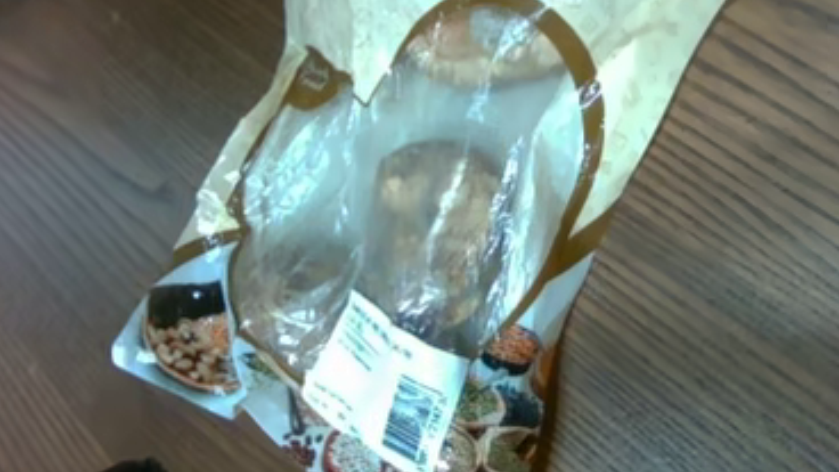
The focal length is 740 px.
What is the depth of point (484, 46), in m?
0.20
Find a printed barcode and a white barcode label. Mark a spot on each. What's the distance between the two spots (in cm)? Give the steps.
Printed barcode: at (413, 416), depth ≈ 20.3 cm
White barcode label: at (384, 381), depth ≈ 20.6 cm
Gap across the image ≈ 1.2 cm
Depth gap = 20.6 − 20.3 = 0.3 cm
Total distance = √(gap across the image² + depth gap²) = √(1.2² + 0.3²) = 1.2 cm
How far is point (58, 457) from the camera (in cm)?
33.7
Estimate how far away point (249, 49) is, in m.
0.27
